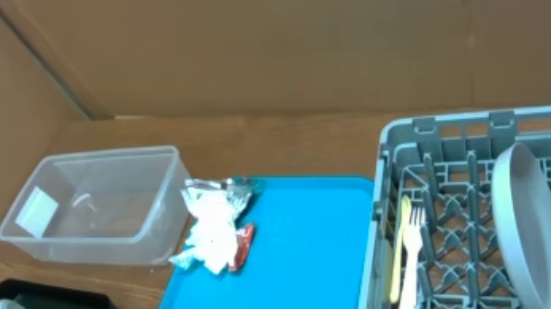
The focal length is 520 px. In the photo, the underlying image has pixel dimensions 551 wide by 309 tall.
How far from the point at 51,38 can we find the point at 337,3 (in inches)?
24.32

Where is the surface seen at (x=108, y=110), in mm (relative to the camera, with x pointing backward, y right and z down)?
(-1177, -379, -100)

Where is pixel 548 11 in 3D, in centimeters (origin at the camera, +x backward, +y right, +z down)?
(-65.3, 33.8, -17.6)

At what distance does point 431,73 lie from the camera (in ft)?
2.583

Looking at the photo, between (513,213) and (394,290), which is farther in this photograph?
(394,290)

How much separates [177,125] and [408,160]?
20.50 inches

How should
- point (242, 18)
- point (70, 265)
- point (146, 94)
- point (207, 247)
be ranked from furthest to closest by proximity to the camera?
point (146, 94) > point (70, 265) > point (242, 18) > point (207, 247)

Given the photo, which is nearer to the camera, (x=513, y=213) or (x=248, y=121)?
(x=513, y=213)

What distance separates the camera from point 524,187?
0.551 m

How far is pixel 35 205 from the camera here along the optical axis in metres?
0.937

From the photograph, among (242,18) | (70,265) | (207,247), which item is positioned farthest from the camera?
(70,265)

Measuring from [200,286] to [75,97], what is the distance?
63.7 cm

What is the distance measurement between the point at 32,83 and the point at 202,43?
1.599 feet

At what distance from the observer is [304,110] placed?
945mm

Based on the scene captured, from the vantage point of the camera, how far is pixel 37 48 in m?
1.091

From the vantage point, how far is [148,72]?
101.7 cm

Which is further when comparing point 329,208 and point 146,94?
point 146,94

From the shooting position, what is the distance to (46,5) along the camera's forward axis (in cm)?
96.9

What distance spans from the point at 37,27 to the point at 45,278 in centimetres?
49.5

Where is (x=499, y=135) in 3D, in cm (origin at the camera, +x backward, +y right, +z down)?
(-67.1, 28.9, -2.4)

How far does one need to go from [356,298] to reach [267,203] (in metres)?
0.229

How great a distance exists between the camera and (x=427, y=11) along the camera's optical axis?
70.9 cm

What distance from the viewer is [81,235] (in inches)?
36.98
